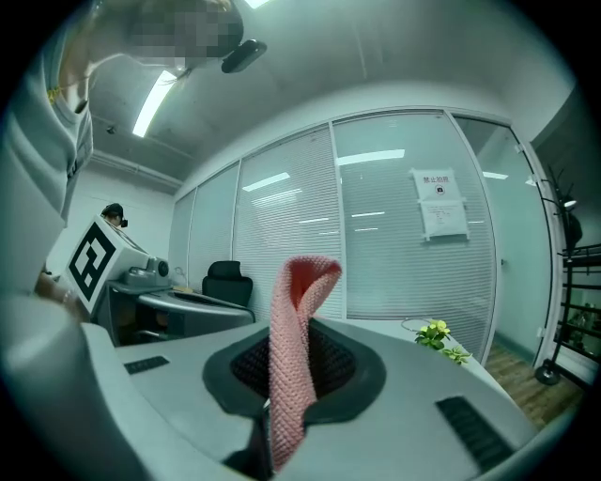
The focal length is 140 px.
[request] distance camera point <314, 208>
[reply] 1.01 metres.
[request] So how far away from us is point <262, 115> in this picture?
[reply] 1.43 metres.
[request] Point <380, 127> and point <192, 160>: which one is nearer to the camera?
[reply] Point <380, 127>.
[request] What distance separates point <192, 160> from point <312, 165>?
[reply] 2.70 metres.
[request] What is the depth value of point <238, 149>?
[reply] 1.51 metres.
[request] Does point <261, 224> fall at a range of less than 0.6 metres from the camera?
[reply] No.
